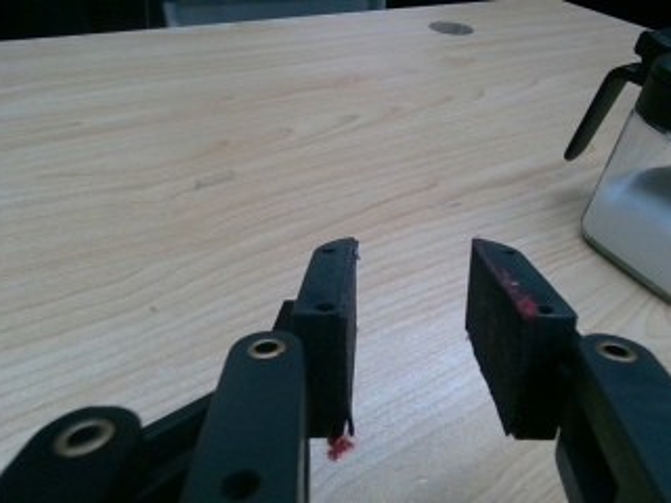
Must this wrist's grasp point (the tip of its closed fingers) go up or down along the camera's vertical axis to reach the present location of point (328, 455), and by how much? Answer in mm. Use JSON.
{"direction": "down", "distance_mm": 56}

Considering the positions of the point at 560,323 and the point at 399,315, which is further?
the point at 399,315

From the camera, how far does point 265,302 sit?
0.616 feet

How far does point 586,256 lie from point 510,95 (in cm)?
19.4

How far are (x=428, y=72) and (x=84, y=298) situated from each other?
320mm

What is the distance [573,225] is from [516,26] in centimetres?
38.0

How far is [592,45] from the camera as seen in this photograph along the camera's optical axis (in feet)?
1.529

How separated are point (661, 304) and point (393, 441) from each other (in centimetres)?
13.7

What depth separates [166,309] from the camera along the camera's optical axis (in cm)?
18.5

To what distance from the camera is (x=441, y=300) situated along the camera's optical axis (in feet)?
0.621

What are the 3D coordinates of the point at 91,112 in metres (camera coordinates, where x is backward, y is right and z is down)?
(-0.309, -0.159, -0.091)

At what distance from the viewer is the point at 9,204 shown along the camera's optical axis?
0.233m

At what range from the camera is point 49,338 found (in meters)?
0.173

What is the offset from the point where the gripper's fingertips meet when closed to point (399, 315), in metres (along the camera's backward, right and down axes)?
(-0.071, 0.008, 0.018)

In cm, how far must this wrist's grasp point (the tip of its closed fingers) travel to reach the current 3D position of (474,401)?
6.8

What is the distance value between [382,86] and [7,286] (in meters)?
0.277

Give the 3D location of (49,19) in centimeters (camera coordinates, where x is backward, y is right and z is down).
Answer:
(-130.7, -78.4, -63.8)

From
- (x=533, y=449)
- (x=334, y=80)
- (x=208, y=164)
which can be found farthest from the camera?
(x=334, y=80)

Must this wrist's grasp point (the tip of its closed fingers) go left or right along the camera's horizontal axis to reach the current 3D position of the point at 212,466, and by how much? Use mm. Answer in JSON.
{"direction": "left", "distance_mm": 31}

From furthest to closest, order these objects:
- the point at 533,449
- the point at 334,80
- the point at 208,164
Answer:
the point at 334,80 > the point at 208,164 > the point at 533,449

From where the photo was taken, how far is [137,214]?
0.751 feet

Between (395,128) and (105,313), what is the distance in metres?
0.208

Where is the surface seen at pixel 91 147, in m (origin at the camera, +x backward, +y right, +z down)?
(-0.275, -0.141, -0.060)

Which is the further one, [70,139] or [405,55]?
[405,55]

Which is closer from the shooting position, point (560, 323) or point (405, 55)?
point (560, 323)

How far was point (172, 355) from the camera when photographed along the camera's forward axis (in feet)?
0.553

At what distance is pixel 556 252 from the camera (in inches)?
8.40
